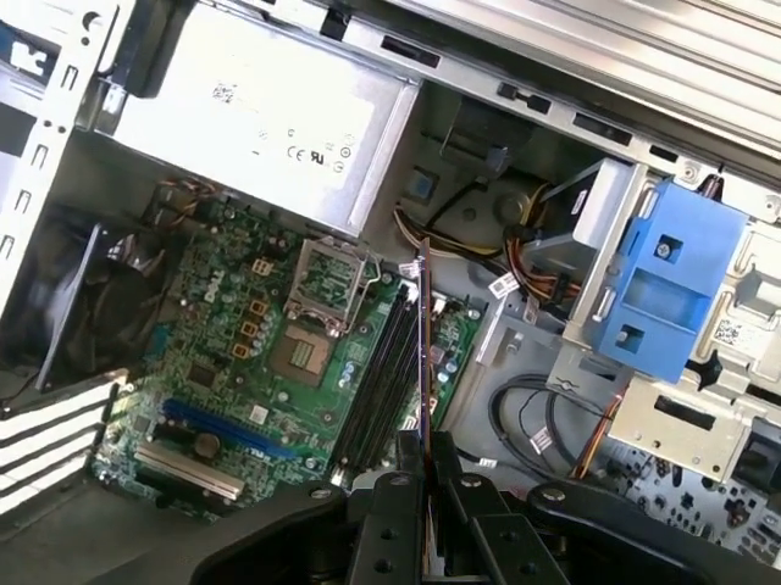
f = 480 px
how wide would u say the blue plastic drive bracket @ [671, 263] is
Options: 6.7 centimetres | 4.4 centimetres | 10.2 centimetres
4.4 centimetres
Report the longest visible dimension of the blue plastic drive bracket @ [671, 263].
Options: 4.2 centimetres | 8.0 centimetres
8.0 centimetres
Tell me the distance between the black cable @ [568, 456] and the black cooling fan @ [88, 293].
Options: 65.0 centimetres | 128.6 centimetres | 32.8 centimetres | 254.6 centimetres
32.8 centimetres
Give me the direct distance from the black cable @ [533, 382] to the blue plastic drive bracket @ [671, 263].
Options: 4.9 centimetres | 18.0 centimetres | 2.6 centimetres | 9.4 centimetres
18.0 centimetres
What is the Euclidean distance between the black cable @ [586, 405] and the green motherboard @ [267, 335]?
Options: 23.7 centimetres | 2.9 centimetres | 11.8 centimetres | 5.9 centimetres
23.7 centimetres
